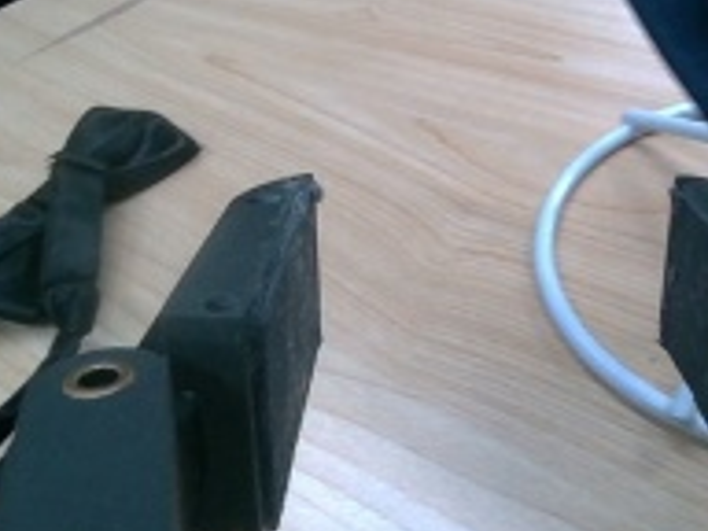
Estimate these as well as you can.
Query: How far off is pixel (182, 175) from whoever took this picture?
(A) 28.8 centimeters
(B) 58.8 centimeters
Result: A
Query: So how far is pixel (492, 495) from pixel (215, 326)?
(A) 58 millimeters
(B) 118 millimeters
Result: B
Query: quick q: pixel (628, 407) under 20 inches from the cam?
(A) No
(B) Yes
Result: B
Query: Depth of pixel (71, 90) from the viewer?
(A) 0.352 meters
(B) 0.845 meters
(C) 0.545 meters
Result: A
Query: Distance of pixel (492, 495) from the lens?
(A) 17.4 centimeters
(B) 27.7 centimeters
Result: A
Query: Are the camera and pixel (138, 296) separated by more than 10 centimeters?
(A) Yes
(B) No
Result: A
